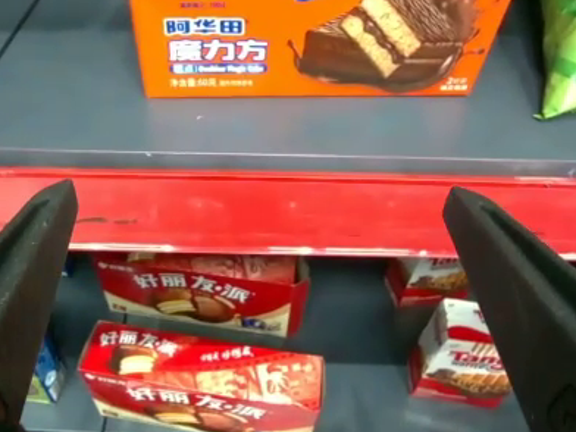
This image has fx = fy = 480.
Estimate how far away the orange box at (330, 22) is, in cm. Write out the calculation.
Actual span ≈ 17.8 cm
Opposite edges: (134, 22), (500, 22)
Span in pixels = 500 - 134 = 366 px
Depth = focal length * actual span / span in pixels = 480 * 17.8 / 366 = 23.3 cm
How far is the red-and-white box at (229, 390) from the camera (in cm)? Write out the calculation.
Actual span ≈ 24.3 cm
Opposite edges: (80, 366), (321, 405)
Span in pixels = sqrt((321 - 80)^2 + (405 - 366)^2) = 244 px
Depth = focal length * actual span / span in pixels = 480 * 24.3 / 244 = 47.8 cm
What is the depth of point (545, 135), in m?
0.242
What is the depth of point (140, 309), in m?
0.640
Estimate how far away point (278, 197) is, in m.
0.231
